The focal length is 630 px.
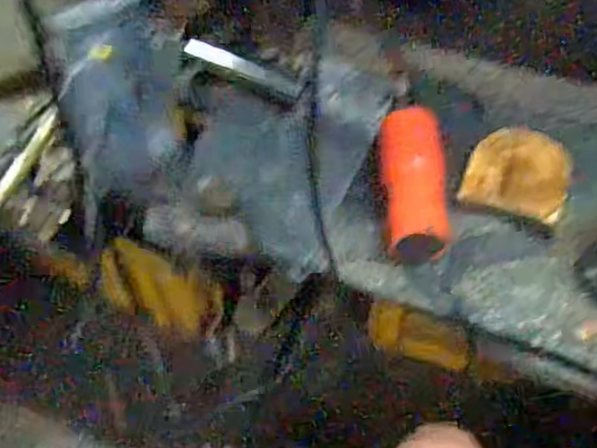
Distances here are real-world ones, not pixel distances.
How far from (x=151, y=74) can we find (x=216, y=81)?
0.058 meters

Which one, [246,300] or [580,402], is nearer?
[580,402]

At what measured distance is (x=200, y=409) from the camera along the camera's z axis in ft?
1.762

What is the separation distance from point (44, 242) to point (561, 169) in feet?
1.430

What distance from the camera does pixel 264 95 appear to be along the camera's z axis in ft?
1.915

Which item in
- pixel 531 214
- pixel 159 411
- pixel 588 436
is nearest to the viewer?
pixel 588 436

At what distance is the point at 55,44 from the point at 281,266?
281 mm

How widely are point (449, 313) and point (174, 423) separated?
9.81 inches

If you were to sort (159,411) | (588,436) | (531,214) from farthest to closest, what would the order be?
(159,411), (531,214), (588,436)

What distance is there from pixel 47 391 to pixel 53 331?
0.049 metres

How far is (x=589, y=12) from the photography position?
55.8 cm

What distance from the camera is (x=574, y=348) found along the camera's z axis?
42.7 centimetres

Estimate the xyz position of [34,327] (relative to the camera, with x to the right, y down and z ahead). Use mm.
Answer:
(-223, 87, 535)

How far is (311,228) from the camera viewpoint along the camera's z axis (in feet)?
1.872

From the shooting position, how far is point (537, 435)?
0.448 m

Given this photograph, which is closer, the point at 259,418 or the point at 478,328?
the point at 478,328

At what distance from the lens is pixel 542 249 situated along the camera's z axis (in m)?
0.472

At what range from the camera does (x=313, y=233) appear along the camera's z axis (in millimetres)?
571

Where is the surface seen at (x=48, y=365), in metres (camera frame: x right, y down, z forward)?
(-0.210, 0.119, 0.533)

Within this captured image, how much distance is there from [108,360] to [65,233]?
11.9cm

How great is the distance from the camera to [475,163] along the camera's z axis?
0.504 metres

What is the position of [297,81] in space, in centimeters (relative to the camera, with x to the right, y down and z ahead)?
(-0.1, -13.3, 59.1)

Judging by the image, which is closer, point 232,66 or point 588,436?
point 588,436
